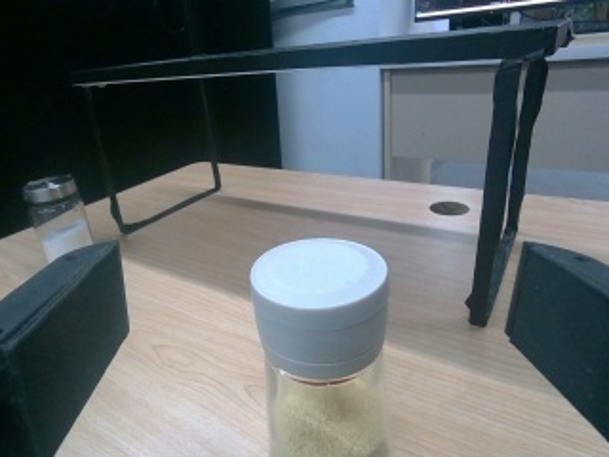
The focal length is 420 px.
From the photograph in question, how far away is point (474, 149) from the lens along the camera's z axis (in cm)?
171.2

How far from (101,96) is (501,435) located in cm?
157.5

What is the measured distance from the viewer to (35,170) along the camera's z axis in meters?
1.280

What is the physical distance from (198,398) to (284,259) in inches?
7.27

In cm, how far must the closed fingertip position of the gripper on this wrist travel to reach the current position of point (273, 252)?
11.6

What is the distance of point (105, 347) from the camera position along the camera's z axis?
86 millimetres

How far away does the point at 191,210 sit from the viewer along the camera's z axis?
0.758 metres

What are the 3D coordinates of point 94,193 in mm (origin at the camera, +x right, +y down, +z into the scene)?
(-769, -129, 1466)

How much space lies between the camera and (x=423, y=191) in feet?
2.541

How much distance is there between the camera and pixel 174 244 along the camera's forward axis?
619 millimetres

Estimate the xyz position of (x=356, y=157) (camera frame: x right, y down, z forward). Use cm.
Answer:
(24.7, -34.1, 199.5)

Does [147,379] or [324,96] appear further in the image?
[324,96]

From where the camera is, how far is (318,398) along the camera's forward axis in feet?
0.665

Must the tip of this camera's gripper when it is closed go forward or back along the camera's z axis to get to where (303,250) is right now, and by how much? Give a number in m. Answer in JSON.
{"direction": "forward", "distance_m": 0.114}

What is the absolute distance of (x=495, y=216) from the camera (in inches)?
14.07

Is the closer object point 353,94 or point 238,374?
point 238,374

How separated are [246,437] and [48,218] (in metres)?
0.424

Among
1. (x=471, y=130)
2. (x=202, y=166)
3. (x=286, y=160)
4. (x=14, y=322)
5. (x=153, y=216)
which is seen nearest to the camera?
(x=14, y=322)

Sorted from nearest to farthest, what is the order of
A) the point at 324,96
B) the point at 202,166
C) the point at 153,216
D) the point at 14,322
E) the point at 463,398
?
1. the point at 14,322
2. the point at 463,398
3. the point at 153,216
4. the point at 202,166
5. the point at 324,96

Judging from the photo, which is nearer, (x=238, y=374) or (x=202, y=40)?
(x=238, y=374)

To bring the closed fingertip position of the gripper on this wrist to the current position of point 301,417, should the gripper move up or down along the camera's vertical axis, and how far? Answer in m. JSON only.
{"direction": "down", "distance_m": 0.089}

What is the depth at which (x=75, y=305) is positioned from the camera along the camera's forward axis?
74 mm

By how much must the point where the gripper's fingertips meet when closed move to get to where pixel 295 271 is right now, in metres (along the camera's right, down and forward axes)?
(-0.006, 0.015, 0.097)

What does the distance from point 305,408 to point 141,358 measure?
0.238m

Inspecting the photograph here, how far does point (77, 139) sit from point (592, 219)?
1.464m

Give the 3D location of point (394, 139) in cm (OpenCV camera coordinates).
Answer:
(40.3, -39.8, 188.5)

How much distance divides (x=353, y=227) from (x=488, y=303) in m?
0.273
